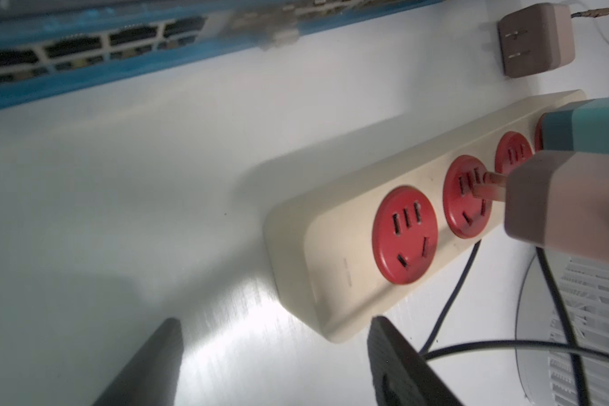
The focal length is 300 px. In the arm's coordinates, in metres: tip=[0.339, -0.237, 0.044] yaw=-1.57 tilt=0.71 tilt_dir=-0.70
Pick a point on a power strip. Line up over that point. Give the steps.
Power strip: pixel (334, 258)
Going straight down, the gripper lands at: (240, 297)
Error right in the picture: about 0.023 m
Error up in the picture: about 0.018 m
Picture right, in the arm's axes = (cos(yaw), sin(yaw)) = (cos(-1.57), sin(-1.57)) = (0.001, -1.000)
Picture up, in the arm's axes = (-sin(yaw), cos(yaw)) = (1.000, 0.001)
Move = error right * picture right + error up * picture up = 0.023 * (0.001, -1.000) + 0.018 * (1.000, 0.001) = (0.018, -0.023) m
New position = tip + move = (0.339, -0.237) + (0.018, -0.023) = (0.357, -0.260) m
Distance to move = sqrt(0.018^2 + (-0.023)^2) = 0.029 m
Lined up before moving (within 0.02 m)? 0.029 >= 0.02, so no
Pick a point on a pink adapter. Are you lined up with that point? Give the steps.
Pink adapter: pixel (571, 202)
Going straight down, the gripper lands at: (240, 297)
Error right in the picture: about 0.086 m
Error up in the picture: about 0.037 m
Picture right, in the arm's axes = (cos(yaw), sin(yaw)) = (cos(-1.57), sin(-1.57)) = (0.001, -1.000)
Picture up, in the arm's axes = (-sin(yaw), cos(yaw)) = (1.000, 0.001)
Move = error right * picture right + error up * picture up = 0.086 * (0.001, -1.000) + 0.037 * (1.000, 0.001) = (0.037, -0.086) m
New position = tip + move = (0.339, -0.237) + (0.037, -0.086) = (0.376, -0.323) m
Distance to move = sqrt(0.037^2 + (-0.086)^2) = 0.094 m
Lined up (within 0.02 m)? 0.094 >= 0.02, so no
